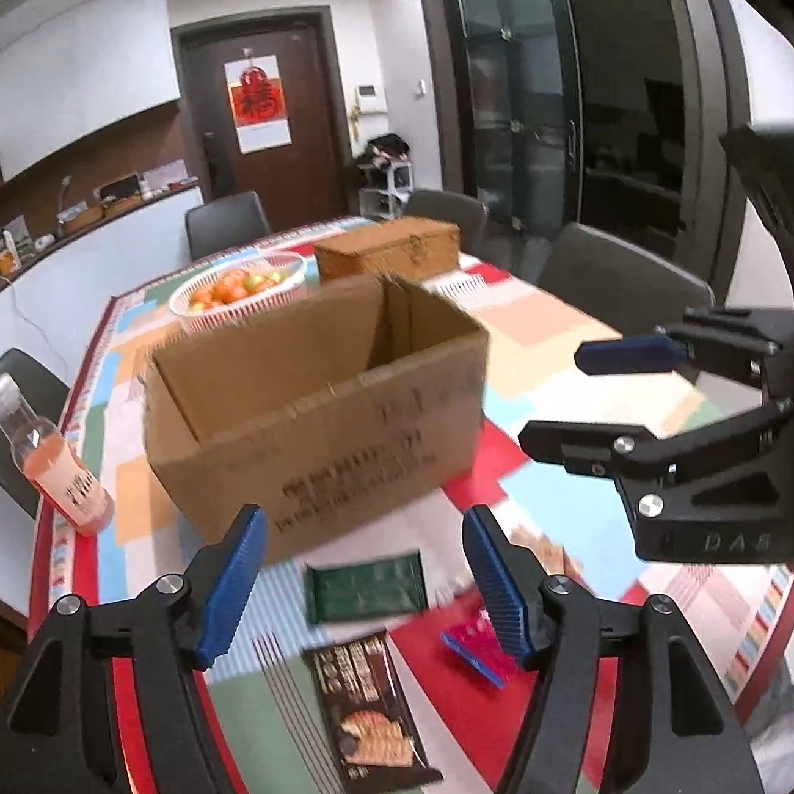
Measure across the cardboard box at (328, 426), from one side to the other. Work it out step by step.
Actual size ≈ 20.2 cm
Opposite edges: (283, 305), (365, 524)
Size in pixels = √((365 - 283)² + (524 - 305)²) = 234 px
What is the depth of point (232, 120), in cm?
168.2
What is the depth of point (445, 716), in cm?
18.9
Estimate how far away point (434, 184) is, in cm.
185.5
